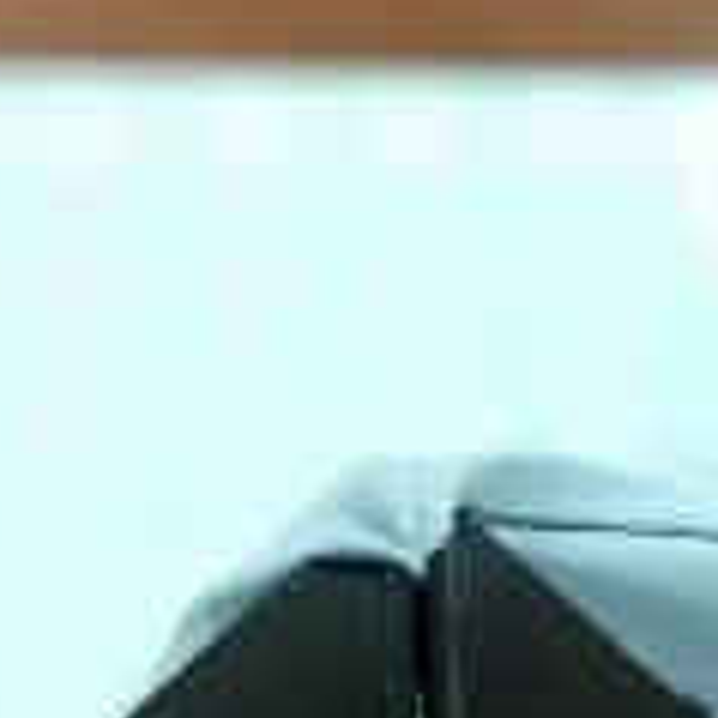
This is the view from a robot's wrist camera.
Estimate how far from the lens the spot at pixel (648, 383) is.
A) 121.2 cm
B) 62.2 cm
B
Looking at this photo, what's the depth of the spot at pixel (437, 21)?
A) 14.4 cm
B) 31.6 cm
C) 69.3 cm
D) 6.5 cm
C
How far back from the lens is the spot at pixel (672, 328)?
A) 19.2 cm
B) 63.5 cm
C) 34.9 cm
B
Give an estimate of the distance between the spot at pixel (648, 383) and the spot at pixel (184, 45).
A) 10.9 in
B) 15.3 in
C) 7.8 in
A
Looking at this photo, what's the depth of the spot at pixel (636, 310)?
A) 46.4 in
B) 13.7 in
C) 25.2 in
C
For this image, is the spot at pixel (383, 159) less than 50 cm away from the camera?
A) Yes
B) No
B
